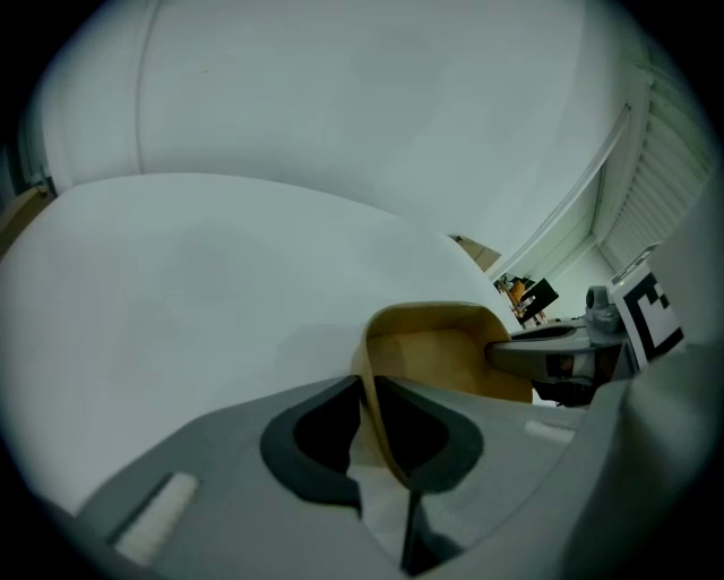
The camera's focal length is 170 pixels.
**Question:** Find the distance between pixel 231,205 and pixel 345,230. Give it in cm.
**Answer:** 16.8 centimeters

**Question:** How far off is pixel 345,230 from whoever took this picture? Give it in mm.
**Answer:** 246 millimeters

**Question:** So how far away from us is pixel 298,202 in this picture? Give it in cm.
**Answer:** 24.9 centimeters

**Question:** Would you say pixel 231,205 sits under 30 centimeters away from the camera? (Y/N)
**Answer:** Y

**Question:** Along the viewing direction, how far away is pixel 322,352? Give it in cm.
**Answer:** 12.3 centimeters

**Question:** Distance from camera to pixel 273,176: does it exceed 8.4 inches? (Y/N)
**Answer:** Y

